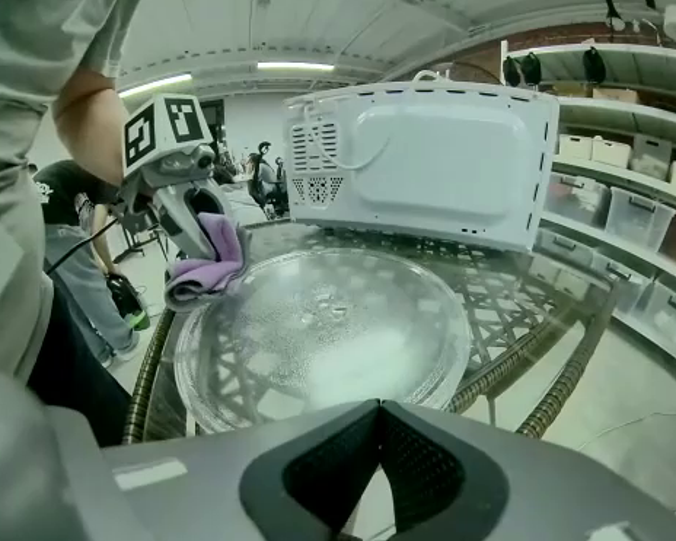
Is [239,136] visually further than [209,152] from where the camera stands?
Yes

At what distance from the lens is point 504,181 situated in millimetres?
237

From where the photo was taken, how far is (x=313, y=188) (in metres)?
0.42

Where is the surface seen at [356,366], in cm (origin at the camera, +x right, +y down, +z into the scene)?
(1.2, 7.2, 15.6)

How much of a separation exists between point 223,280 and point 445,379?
22.5 centimetres

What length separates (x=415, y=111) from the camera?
26.4 cm

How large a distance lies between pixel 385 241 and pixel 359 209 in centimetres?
8.2

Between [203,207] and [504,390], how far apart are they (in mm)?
368

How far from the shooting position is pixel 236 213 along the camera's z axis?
1168 millimetres

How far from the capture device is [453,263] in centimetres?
32.0

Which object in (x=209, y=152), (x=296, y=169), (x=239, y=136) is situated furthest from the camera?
(x=239, y=136)

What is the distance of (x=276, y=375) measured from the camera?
0.511 ft

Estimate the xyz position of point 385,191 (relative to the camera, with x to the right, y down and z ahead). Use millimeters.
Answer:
(69, -122, 327)

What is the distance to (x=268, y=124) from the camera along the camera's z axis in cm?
462.0

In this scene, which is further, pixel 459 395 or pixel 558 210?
pixel 558 210

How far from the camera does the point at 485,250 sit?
360 millimetres

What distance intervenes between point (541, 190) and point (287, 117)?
0.44 meters

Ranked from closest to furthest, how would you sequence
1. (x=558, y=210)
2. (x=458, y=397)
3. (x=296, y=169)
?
(x=458, y=397)
(x=296, y=169)
(x=558, y=210)

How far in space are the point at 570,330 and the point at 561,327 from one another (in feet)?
0.04

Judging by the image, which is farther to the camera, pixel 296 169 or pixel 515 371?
pixel 296 169

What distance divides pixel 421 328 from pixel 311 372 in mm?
102

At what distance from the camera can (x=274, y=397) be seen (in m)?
0.14

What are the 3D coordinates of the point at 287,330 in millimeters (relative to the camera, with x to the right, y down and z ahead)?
(-47, 54, 198)
